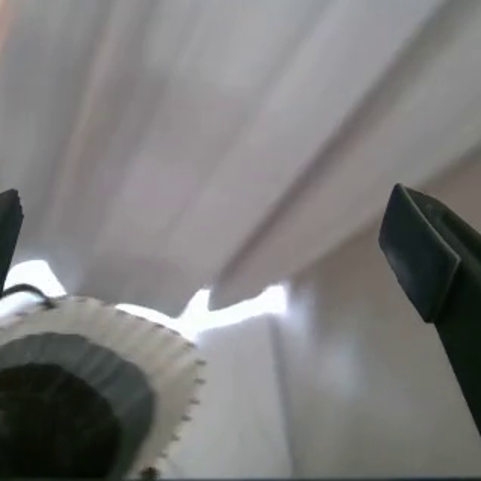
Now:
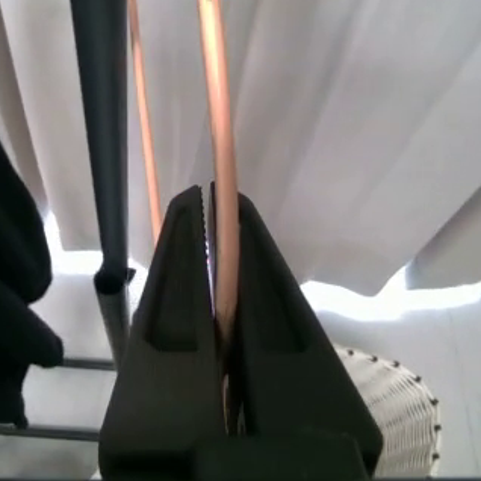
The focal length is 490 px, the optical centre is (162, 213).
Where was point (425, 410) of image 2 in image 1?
[192, 370]
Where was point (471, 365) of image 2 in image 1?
[247, 366]
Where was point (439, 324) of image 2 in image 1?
[226, 331]
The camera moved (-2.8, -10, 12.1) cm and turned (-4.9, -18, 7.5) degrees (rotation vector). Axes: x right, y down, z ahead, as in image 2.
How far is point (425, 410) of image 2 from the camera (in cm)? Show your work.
In image 1: (192, 370)
Lens distortion: too large to triangulate
Depth ≈ 65.9 cm
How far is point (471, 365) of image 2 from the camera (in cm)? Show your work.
In image 1: (247, 366)
Lens distortion: too large to triangulate
Depth ≈ 112.9 cm
